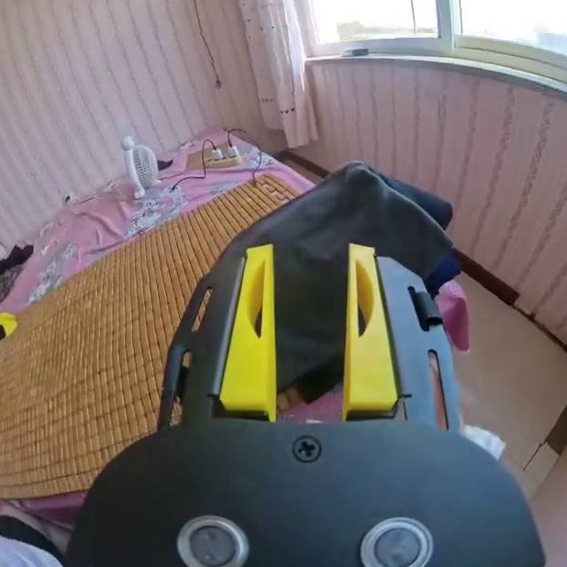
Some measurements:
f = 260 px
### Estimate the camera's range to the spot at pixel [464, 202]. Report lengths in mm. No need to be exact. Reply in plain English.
I'd say 912 mm.

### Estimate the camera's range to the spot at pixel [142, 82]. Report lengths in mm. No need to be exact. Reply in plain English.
I'd say 1233 mm.

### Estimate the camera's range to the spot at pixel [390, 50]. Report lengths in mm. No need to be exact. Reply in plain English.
I'd say 840 mm.

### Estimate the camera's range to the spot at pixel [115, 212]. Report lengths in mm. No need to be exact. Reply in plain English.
I'd say 1118 mm.

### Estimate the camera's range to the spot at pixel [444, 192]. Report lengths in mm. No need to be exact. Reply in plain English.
I'd say 979 mm.

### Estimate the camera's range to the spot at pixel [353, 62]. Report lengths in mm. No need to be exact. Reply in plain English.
I'd say 928 mm.

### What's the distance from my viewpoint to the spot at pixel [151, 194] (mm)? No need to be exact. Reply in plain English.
I'd say 1140 mm.

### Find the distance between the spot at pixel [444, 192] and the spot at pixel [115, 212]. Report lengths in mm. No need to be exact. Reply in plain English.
It's about 1600 mm.

